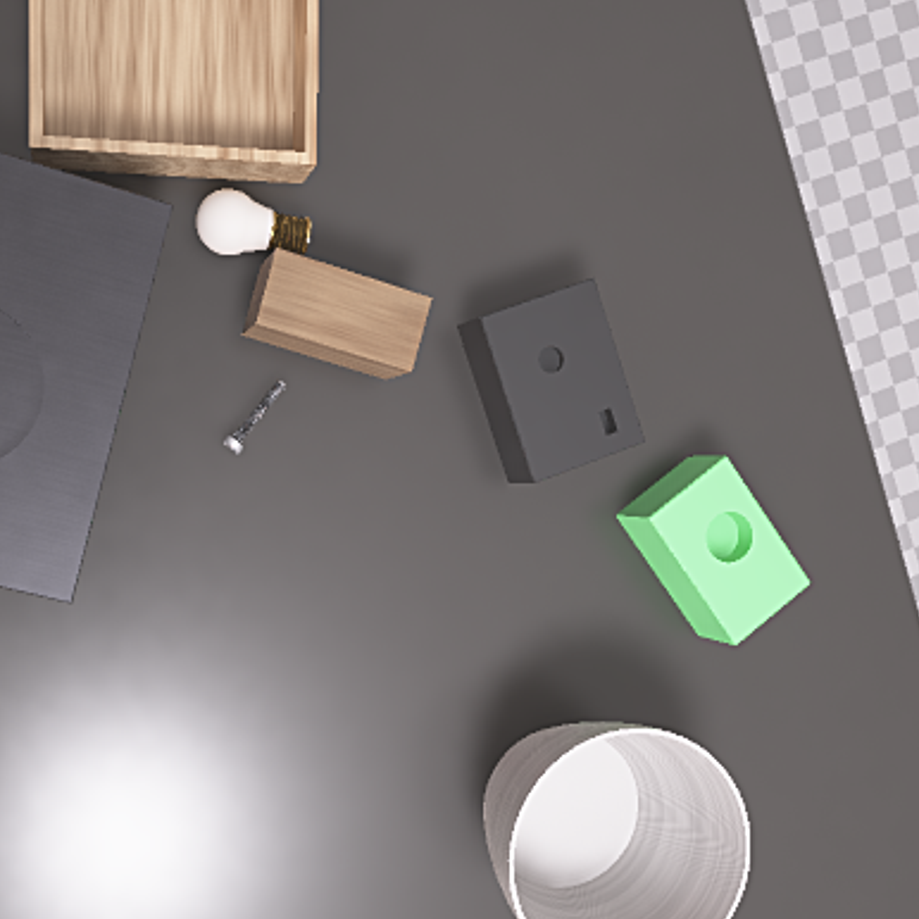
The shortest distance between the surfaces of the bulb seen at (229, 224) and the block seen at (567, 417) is 0.07 m.
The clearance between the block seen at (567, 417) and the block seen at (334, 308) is 0.02 m.
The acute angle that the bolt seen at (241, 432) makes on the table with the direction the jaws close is 50°.
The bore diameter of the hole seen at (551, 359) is 0.01 m.
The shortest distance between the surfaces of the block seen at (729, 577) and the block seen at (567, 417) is 0.02 m.
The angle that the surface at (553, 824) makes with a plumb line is 90°.
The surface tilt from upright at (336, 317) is 90°.
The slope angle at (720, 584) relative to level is 0°.
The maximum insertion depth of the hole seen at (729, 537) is 0.01 m.
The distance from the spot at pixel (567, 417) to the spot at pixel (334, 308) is 0.10 m.
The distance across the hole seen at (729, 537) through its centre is 0.02 m.
